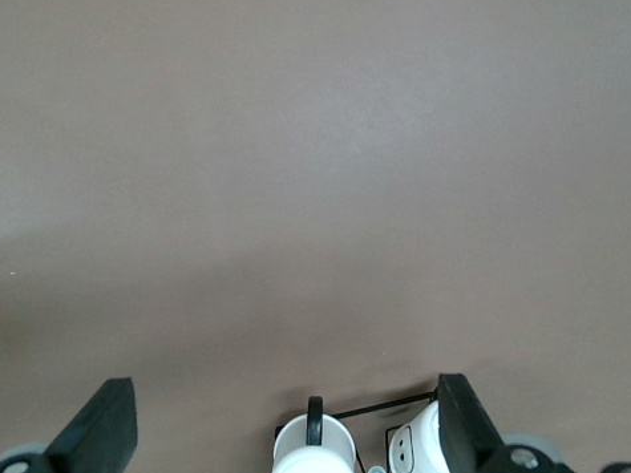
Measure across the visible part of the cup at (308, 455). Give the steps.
Real size ≈ 8.7 cm
Opposite edges: (274, 455), (355, 455)
Apparent size = 355 − 274 = 81 px
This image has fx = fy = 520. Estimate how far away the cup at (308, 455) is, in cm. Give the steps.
Depth = focal length × real size ÷ apparent size = 520 × 8.7 ÷ 81 = 55.9 cm
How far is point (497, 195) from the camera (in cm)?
64.2
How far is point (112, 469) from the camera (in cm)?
13.2
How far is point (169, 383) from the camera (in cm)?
64.8
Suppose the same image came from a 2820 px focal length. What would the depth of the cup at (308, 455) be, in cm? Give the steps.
Depth = focal length × real size ÷ apparent size = 2820 × 8.7 ÷ 81 = 302.9 cm
